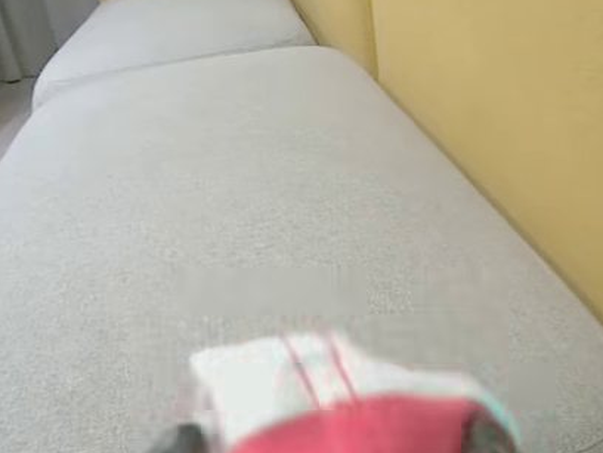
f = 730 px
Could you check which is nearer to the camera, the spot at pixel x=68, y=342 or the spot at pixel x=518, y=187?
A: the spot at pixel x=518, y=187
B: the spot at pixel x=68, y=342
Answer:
B: the spot at pixel x=68, y=342
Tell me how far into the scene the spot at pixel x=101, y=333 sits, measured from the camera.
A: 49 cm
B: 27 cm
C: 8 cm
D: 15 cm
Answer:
A: 49 cm
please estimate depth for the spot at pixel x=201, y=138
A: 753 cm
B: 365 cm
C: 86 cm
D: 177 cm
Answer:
C: 86 cm
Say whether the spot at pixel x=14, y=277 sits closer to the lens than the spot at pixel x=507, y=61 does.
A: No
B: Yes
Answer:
B: Yes
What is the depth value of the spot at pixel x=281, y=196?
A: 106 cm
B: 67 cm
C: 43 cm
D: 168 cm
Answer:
B: 67 cm
